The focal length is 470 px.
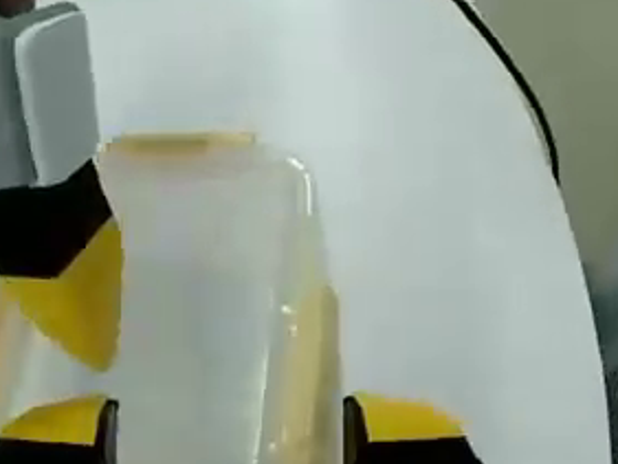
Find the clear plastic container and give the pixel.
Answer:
(196, 333)

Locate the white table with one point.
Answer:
(284, 3)

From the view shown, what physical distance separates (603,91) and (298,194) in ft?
5.059

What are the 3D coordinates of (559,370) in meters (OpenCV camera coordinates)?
(0.117, 0.066, 0.187)

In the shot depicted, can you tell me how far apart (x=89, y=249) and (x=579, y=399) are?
8.15 inches

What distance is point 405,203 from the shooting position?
23.6 centimetres

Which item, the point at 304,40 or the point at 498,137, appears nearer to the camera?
the point at 498,137

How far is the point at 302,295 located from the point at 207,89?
0.508ft

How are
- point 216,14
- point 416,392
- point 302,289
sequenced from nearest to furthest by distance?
1. point 416,392
2. point 302,289
3. point 216,14

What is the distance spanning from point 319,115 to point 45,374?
0.690ft

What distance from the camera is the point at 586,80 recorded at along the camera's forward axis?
1.338m

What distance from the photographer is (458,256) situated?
22.0 cm

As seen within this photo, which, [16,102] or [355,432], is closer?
[16,102]

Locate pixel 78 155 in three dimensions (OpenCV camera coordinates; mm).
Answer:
(-44, -14, 81)

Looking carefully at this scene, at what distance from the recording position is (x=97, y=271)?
0.102 metres

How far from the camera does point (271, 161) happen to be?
0.838 ft

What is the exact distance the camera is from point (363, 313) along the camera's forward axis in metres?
0.210

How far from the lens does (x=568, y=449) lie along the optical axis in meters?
0.168

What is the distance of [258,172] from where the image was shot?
252mm
